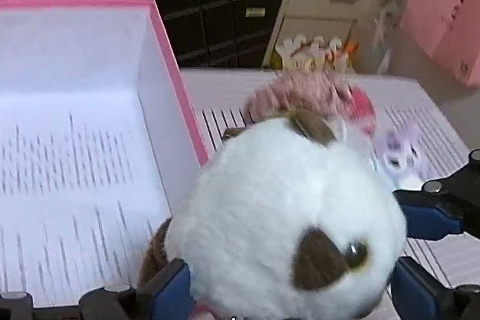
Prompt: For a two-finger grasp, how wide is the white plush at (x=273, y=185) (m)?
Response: 0.066 metres

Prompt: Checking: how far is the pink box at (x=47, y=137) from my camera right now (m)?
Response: 0.377 metres

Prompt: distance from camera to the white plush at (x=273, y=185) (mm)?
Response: 133 millimetres

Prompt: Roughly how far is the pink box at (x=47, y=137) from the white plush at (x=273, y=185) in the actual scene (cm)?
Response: 32.1 centimetres

